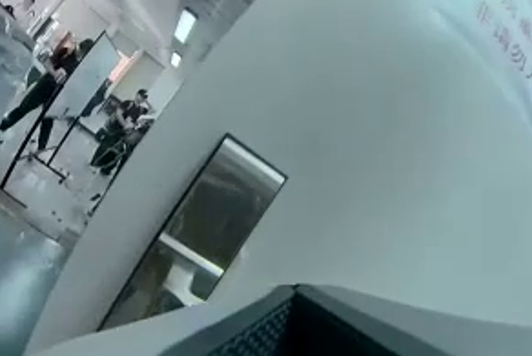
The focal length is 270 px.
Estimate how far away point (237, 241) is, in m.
0.239
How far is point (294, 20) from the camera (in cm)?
26.1
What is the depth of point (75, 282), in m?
0.203
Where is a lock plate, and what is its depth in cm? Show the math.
Pixel: (210, 221)
Edge pixels: (163, 228), (225, 270)
Apparent size = sqrt((225 - 163)**2 + (270 - 228)**2) = 75 px
Physical size ~ 6.6 cm
Distance = focal length * physical size / apparent size = 270 * 6.6 / 75 = 23.8 cm
